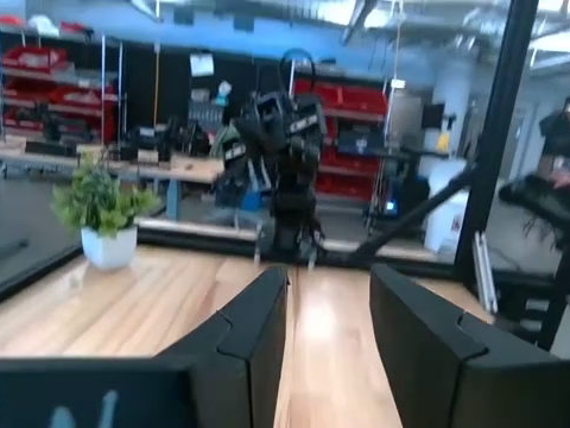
[request] I'd like the distance from the camera to the spot at pixel [200, 216].
1: 1.97 metres 2: 3.40 metres
[reply] 2
[request] how far is the spot at pixel [200, 216] from the spot at pixel [467, 64] in real life
1: 2.31 metres 2: 5.11 metres 3: 3.44 metres 4: 1.55 metres
[reply] 3
[request] Along the viewing direction, how far away is the spot at pixel [392, 63]?
1: 6.51 metres 2: 4.40 metres
[reply] 2
[request] How far does the spot at pixel [392, 63] sit from the spot at pixel [11, 249]?
1: 2.20 metres 2: 1.19 metres 3: 4.09 metres
[reply] 3
[request] Which of these is closer to the viewer: the spot at pixel [355, 24] or the spot at pixel [11, 249]?
1: the spot at pixel [355, 24] 2: the spot at pixel [11, 249]
[reply] 2
[request] Can you tell how far the spot at pixel [92, 62] is from the camera?
1: 6.70 metres 2: 4.34 metres 3: 2.82 metres
[reply] 2
[request] Which is nearer in depth, the spot at pixel [208, 176] or the spot at pixel [467, 64]?
1: the spot at pixel [467, 64] 2: the spot at pixel [208, 176]
[reply] 2
